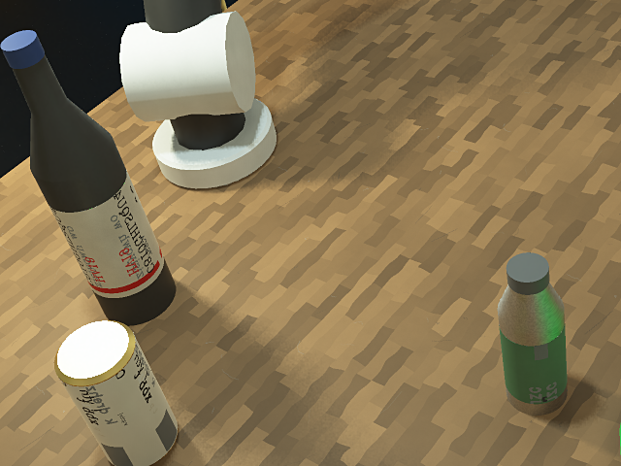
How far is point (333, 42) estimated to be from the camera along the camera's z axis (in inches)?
48.73

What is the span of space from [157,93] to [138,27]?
0.255 ft

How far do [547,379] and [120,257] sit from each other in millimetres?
394

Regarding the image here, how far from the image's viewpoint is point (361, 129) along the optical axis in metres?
1.08

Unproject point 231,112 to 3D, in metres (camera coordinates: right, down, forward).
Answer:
(-0.085, -0.130, 1.022)

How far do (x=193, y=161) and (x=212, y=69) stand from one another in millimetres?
119

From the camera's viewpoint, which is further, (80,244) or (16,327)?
(16,327)

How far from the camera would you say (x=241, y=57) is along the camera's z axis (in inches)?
40.20

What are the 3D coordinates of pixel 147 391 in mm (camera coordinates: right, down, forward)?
(-130, 127, 758)

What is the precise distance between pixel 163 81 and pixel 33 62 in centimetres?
24.3

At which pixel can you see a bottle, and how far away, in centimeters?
[533, 337], 69.4 centimeters

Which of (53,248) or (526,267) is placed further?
(53,248)

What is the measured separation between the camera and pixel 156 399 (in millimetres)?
773

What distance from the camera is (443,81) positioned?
1122mm

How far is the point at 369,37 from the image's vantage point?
1.23 metres

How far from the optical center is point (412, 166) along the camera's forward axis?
3.339ft

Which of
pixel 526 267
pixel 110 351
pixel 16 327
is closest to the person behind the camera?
pixel 526 267

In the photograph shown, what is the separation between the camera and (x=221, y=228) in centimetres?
100.7
